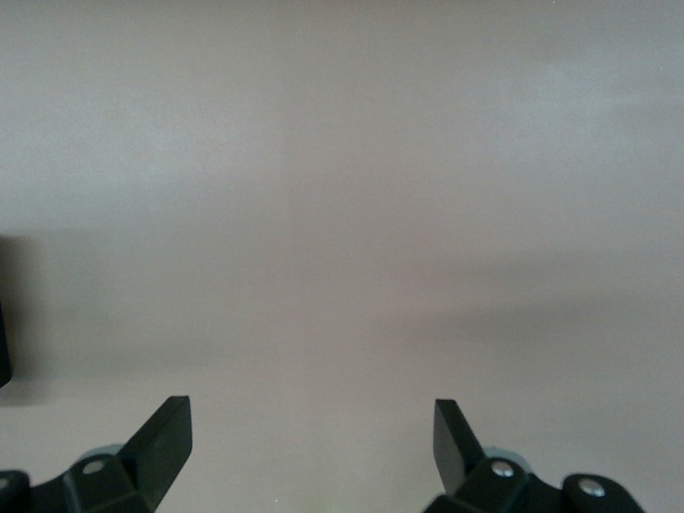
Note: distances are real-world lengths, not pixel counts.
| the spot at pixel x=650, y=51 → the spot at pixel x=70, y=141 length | 77.6 centimetres |
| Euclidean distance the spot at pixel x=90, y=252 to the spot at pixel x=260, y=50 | 36.0 centimetres |
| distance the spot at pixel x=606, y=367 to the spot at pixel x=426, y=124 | 44.9 centimetres |
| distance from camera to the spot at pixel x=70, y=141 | 54.5 centimetres |
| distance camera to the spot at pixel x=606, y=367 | 61.5 centimetres |
